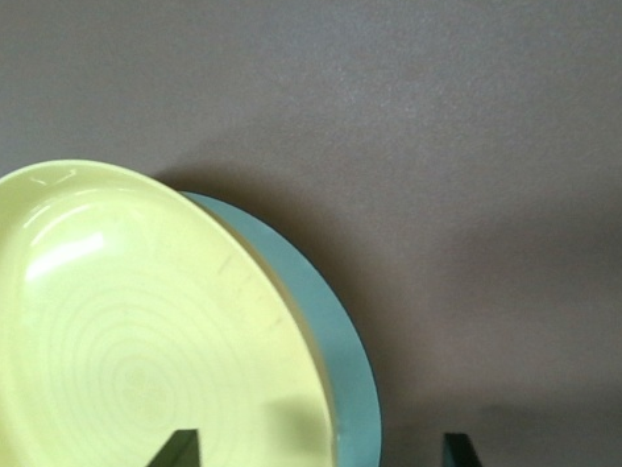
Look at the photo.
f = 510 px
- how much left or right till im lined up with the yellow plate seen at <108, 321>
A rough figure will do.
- Left by 9cm
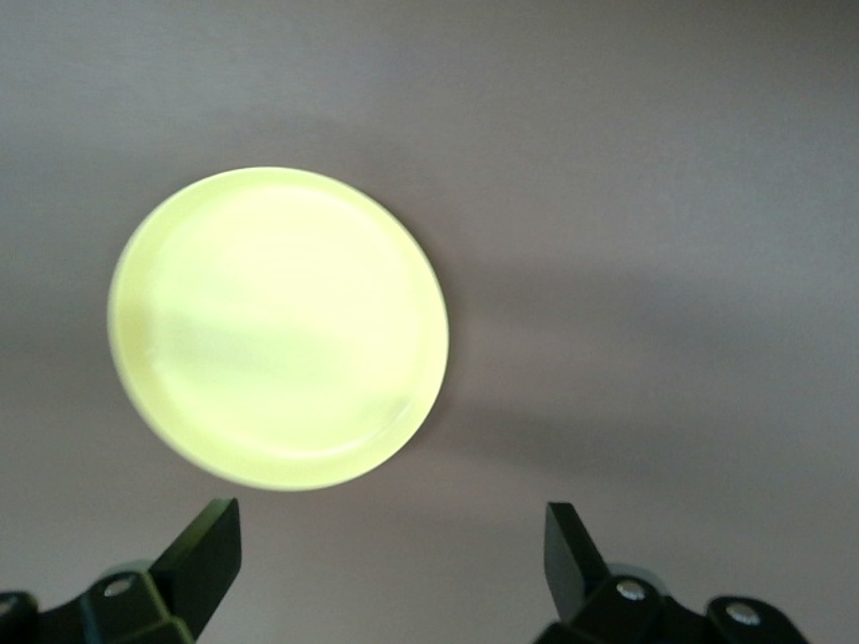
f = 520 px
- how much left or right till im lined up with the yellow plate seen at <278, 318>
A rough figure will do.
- Left by 8cm
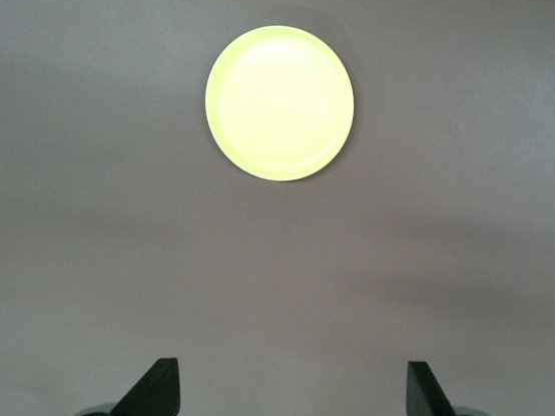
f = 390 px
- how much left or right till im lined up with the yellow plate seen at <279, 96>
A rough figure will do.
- Left by 4cm
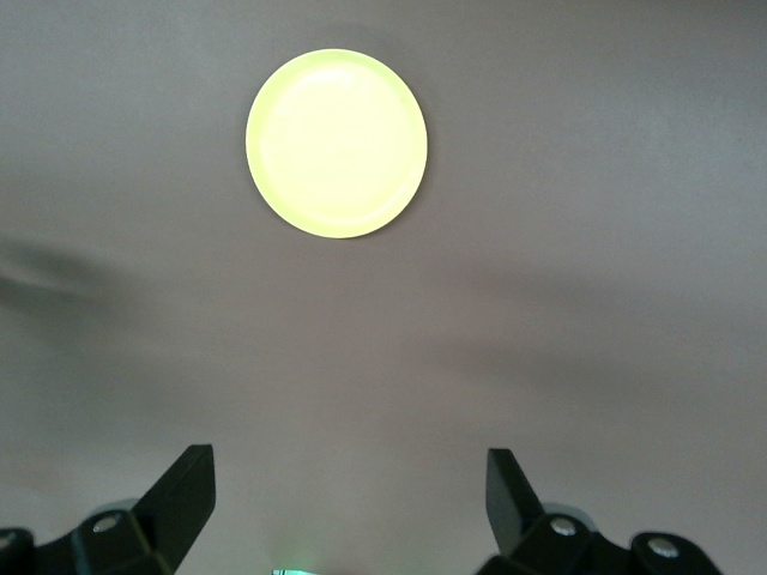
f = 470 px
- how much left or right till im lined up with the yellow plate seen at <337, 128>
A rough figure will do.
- Left by 4cm
